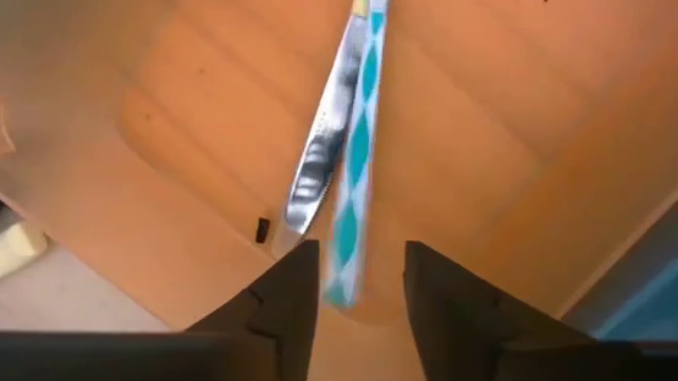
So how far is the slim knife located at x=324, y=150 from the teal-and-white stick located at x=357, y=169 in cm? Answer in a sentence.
The distance is about 1.7 centimeters.
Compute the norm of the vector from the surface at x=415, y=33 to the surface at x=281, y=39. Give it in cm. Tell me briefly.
Around 5.6 centimeters.
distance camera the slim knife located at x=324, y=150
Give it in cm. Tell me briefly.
Around 17.1 centimeters.
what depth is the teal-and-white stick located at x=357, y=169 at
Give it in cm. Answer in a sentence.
It's about 16.6 centimeters away.
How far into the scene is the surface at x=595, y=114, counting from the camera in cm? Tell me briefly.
Around 15.5 centimeters.
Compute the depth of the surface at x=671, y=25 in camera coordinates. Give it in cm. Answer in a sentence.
I'd say 14.7 centimeters.
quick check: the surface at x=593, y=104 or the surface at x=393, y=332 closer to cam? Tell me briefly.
The surface at x=593, y=104.
